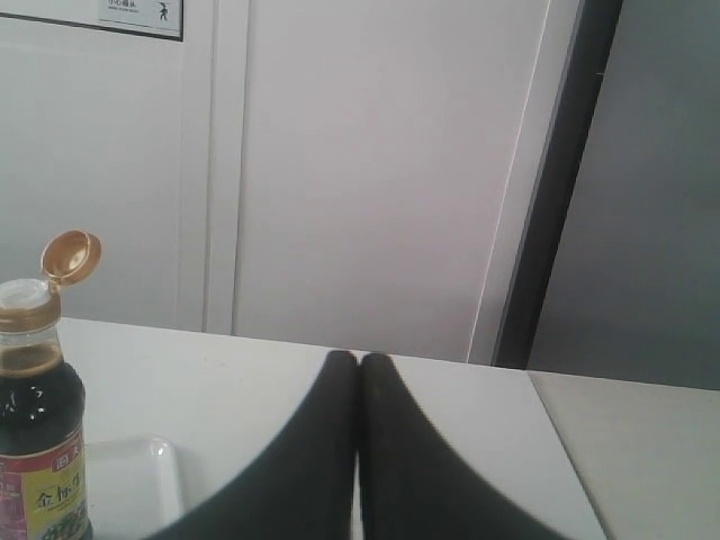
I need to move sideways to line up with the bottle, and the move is 8.3 in left.
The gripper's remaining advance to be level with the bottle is 7.7 in.
